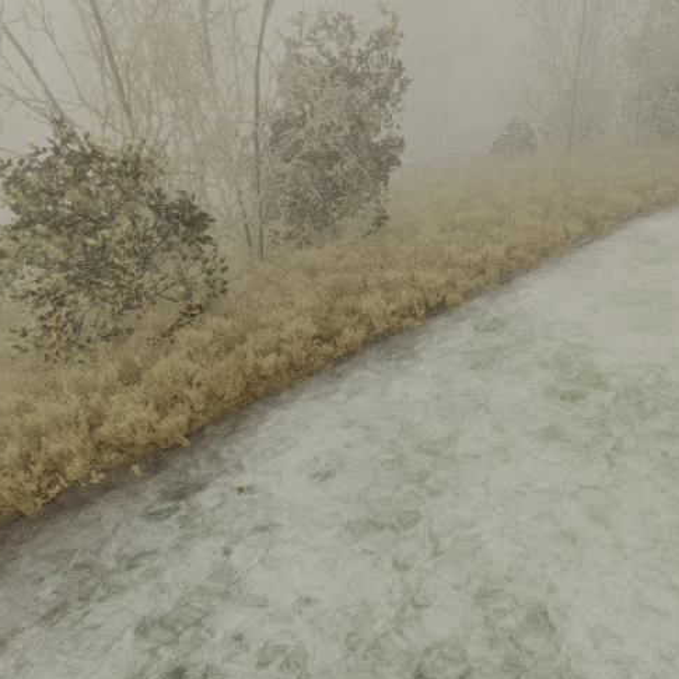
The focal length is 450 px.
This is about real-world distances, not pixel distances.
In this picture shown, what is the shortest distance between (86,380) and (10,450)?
1.46 m

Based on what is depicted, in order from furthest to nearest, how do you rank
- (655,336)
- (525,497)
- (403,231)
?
(403,231) > (655,336) > (525,497)

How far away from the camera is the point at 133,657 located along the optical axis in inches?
143

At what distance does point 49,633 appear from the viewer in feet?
12.7

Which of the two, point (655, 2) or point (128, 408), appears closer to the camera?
point (128, 408)

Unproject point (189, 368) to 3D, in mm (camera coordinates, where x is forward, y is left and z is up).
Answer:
(6361, 2074, -388)

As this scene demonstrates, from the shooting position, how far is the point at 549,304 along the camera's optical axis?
300 inches

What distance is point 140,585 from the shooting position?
162 inches

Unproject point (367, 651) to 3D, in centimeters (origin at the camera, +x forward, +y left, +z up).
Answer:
(344, -21, -229)

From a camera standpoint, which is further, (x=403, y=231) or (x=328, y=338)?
(x=403, y=231)

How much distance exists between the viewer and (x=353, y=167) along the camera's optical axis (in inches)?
424

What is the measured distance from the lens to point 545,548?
395 cm

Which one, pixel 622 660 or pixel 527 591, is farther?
pixel 527 591

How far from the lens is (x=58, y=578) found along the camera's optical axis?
4.29 metres

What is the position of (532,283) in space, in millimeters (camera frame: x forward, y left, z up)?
(8360, -3697, 1087)

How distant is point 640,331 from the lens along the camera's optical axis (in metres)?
6.57

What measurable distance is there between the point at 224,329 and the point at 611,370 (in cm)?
587

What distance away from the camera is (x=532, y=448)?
193 inches

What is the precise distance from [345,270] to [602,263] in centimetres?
541

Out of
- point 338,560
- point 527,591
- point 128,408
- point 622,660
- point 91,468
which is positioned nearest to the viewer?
point 622,660

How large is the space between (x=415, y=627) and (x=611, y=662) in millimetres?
1357
